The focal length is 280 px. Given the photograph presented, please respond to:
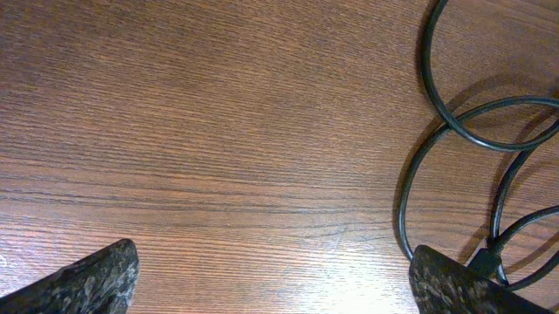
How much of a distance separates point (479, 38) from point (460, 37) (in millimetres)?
15

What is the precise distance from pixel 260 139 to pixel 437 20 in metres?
0.14

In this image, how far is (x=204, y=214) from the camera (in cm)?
17.0

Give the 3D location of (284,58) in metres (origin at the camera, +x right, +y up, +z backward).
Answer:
(0.002, 0.058, -0.167)

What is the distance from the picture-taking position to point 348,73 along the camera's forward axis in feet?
0.58

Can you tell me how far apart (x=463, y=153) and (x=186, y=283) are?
21.0 cm

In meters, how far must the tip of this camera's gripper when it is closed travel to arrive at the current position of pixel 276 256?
0.09

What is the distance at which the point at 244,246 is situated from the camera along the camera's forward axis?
17.8 cm

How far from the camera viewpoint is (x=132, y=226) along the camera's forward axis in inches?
6.35

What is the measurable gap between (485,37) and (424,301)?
0.642ft

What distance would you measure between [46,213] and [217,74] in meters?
0.12

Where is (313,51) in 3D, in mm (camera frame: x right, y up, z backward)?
(20, 64, -171)

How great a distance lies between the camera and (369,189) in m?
0.19

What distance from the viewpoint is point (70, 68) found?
0.14 metres

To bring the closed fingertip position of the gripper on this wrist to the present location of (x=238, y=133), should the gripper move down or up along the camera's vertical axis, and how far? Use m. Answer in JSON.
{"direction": "up", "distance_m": 0.048}

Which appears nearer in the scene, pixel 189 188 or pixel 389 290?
pixel 189 188

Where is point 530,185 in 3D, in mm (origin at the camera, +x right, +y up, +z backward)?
(201, -22, -225)

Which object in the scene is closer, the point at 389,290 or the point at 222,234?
the point at 222,234

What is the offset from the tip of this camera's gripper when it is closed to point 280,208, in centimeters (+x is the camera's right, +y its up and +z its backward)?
(0.1, 0.1, -8.5)

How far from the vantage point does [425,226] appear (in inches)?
8.16

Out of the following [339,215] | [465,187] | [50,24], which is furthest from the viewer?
[465,187]

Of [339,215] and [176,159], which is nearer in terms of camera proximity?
[176,159]

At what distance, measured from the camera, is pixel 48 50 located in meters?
0.14

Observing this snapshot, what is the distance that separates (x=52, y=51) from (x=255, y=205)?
134 millimetres

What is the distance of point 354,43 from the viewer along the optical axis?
0.18 m

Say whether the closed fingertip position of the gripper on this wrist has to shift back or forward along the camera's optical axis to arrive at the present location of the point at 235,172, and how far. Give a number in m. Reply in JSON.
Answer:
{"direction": "forward", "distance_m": 0.075}

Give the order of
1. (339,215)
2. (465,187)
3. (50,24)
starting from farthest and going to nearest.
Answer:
1. (465,187)
2. (339,215)
3. (50,24)
